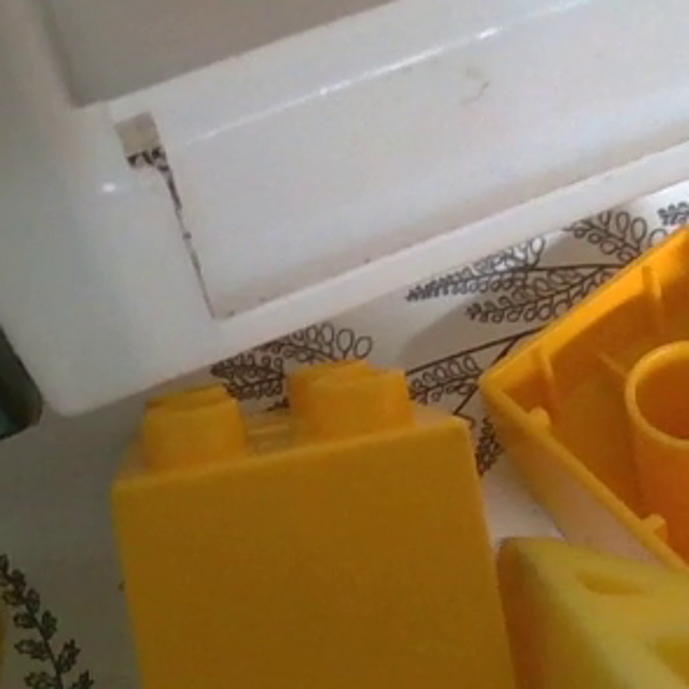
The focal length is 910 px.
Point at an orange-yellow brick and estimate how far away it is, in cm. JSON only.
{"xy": [309, 561], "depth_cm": 7.5}
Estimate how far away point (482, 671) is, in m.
0.075
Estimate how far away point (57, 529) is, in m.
0.107
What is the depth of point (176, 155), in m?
0.069
